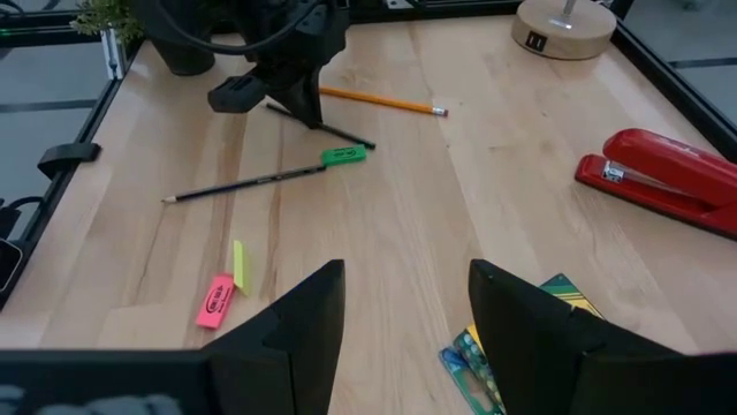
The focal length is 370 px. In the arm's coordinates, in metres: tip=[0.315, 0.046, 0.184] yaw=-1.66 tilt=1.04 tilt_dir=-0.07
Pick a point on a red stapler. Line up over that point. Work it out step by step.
Red stapler: pixel (667, 173)
Going straight down, the gripper lands at: (398, 410)
Gap right in the image ≈ 0.254 m
Gap up in the image ≈ 0.182 m
Image right, in the arm's axes = (cos(yaw), sin(yaw)) = (cos(-1.66), sin(-1.66)) = (-0.089, -0.996)
Image up, in the arm's axes = (-sin(yaw), cos(yaw)) = (0.996, -0.089)
Move = gap right × image right + gap up × image up = 0.254 × (-0.089, -0.996) + 0.182 × (0.996, -0.089) = (0.159, -0.269) m
Target = tip + move = (0.315, 0.046) + (0.159, -0.269) = (0.474, -0.223) m
Length of the move = √(0.159² + (-0.269)²) = 0.312 m
Lined up already (within 0.02 m)? 0.312 ≥ 0.02, so no
